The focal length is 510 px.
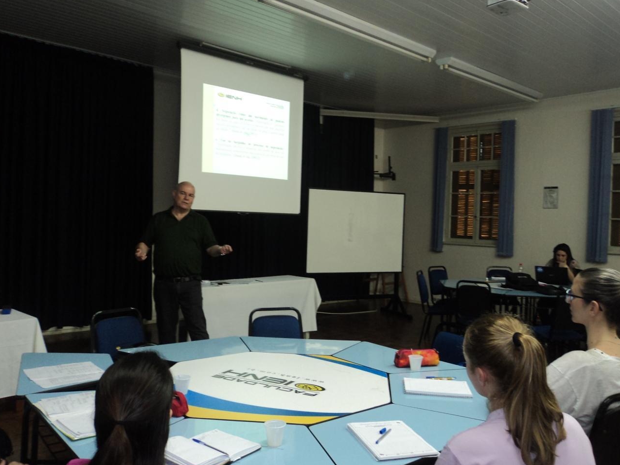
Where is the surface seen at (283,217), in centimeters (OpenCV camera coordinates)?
(-40, -23, 770)

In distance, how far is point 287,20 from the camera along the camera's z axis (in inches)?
187

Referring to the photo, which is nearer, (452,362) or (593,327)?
(593,327)

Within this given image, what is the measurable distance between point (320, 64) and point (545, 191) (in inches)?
150

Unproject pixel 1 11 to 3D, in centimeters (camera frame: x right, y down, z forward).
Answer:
(-278, -199, 462)

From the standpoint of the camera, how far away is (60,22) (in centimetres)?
486

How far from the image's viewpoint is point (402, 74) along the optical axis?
628 cm

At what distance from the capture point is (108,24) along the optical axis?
16.1ft

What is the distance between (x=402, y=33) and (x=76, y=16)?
10.1 feet

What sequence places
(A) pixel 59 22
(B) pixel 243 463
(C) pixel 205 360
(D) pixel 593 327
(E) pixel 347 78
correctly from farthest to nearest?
(E) pixel 347 78, (A) pixel 59 22, (C) pixel 205 360, (D) pixel 593 327, (B) pixel 243 463

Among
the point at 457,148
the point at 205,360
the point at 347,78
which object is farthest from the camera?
the point at 457,148

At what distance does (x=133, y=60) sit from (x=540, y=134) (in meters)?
5.63

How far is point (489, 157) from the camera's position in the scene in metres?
7.99

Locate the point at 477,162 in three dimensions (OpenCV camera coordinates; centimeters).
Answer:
(271, -114, 813)

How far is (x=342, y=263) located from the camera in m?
7.27

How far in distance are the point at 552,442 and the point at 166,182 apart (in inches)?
237

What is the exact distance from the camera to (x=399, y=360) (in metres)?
2.56

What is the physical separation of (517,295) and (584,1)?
2.60m

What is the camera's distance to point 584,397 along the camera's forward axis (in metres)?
1.75

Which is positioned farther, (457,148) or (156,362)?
(457,148)

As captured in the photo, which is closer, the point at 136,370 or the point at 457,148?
the point at 136,370

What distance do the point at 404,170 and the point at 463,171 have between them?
1097 millimetres

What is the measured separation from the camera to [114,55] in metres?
5.85
